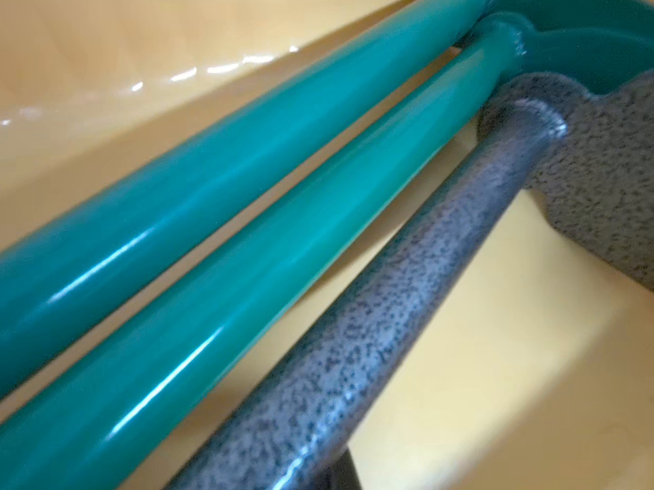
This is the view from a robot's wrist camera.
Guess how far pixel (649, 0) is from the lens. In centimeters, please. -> 12.5
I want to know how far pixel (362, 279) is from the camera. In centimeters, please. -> 9.4
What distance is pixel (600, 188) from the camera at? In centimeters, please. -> 13.4
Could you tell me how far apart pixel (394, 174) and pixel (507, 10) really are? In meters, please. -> 0.094
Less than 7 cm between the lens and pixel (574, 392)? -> no
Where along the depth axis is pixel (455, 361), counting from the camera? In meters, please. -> 0.131
